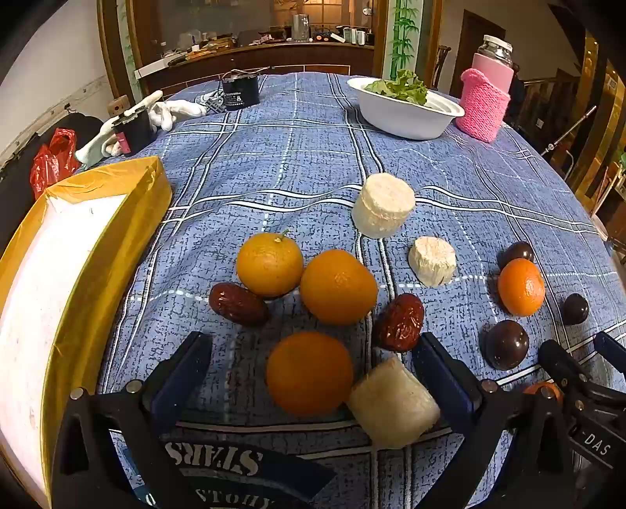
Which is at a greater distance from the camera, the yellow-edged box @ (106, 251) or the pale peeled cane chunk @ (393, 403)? the yellow-edged box
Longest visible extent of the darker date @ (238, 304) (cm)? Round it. about 3 cm
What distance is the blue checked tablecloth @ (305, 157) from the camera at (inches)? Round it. about 8 in
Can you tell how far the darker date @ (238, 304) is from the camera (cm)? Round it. about 11 cm
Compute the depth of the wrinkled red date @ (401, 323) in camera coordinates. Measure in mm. about 103 mm
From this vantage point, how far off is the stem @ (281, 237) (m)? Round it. about 0.12 m
